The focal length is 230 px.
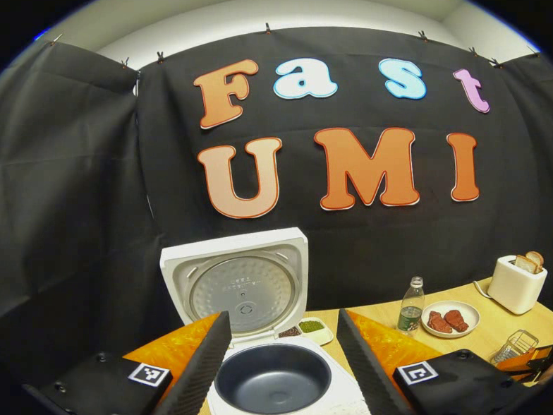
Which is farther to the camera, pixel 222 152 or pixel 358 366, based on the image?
pixel 222 152

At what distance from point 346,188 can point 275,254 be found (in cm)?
48.0

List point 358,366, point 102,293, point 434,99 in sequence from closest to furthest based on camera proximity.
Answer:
point 358,366 → point 102,293 → point 434,99

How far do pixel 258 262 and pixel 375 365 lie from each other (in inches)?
11.16

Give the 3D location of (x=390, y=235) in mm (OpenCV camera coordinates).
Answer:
(398, 105, 710)

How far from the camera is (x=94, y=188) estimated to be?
596 millimetres

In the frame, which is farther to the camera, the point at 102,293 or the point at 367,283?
the point at 367,283

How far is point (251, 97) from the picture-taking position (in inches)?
30.31

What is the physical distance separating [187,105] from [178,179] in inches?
14.64

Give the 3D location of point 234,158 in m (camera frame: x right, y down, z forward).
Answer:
(-0.155, -0.207, 0.807)

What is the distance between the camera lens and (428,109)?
0.640 metres

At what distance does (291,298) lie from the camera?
0.379 metres

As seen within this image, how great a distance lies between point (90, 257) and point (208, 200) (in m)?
0.511

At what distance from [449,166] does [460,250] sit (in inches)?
14.42

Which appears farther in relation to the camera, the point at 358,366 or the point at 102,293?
the point at 102,293

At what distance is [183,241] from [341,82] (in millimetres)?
967

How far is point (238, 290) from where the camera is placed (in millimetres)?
348

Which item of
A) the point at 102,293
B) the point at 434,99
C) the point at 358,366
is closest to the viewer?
the point at 358,366

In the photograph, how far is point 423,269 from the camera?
0.687 meters

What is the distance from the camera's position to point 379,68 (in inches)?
26.03

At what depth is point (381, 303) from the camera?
0.734 metres

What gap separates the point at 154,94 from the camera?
33.38 inches

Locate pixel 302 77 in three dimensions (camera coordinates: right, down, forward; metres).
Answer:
(0.096, -0.565, 0.721)
